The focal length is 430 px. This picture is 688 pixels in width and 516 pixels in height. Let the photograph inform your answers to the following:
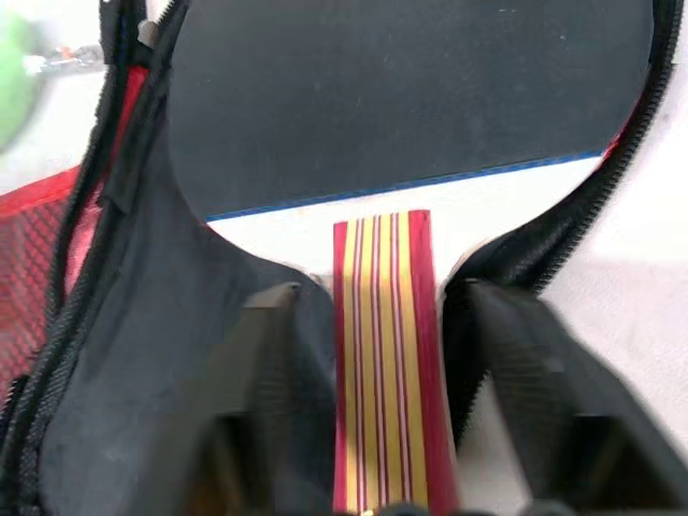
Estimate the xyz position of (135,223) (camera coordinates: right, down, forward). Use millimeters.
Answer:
(-79, -13, 164)

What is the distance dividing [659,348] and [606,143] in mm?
56

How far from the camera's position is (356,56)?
0.131 m

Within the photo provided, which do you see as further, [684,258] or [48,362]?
[48,362]

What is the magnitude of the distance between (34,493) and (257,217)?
0.126m

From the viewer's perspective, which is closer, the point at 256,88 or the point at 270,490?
the point at 270,490

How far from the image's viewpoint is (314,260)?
117 mm

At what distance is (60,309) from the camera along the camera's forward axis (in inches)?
6.27

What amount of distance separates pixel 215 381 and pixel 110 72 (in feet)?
0.570

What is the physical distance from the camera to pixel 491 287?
0.313 ft

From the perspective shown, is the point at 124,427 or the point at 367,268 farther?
the point at 124,427

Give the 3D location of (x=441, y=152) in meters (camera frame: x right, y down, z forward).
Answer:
(0.028, -0.029, 0.115)

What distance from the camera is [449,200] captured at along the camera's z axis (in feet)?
0.364

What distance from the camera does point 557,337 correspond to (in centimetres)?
7.4

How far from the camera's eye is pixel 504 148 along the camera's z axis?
110 millimetres

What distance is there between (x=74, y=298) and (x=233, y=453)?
0.124 m

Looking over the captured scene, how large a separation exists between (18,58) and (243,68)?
16.7cm

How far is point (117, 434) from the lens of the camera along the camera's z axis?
14.1 centimetres

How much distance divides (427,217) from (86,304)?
0.423ft

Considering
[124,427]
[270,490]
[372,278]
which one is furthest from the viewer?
[124,427]

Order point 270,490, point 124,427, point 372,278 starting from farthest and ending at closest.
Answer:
point 124,427
point 372,278
point 270,490

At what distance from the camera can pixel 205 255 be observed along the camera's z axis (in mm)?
150

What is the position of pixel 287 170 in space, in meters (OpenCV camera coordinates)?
(-0.016, -0.027, 0.130)
